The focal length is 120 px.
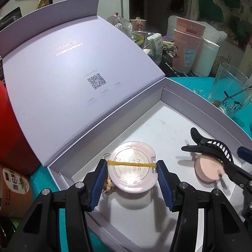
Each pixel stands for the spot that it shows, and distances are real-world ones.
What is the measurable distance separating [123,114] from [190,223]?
14.3cm

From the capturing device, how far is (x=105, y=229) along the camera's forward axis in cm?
8.6

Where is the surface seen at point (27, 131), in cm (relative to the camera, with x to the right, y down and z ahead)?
(-11.3, 0.5, 10.2)

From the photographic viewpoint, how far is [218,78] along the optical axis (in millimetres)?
155

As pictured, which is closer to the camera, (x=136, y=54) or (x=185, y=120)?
(x=136, y=54)

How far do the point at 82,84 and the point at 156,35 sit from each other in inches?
10.17

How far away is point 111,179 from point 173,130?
128 mm

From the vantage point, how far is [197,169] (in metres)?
0.137

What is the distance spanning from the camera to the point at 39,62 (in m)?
0.119

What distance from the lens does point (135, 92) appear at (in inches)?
6.17

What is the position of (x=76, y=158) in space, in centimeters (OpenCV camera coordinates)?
(-6.1, 3.9, 13.5)

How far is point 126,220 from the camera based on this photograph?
0.375 feet

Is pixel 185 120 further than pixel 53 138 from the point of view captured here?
Yes

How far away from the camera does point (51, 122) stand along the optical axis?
114 mm

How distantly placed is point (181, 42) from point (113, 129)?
0.294 meters

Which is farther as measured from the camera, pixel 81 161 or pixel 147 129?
pixel 147 129

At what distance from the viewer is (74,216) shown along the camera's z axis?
0.153 feet
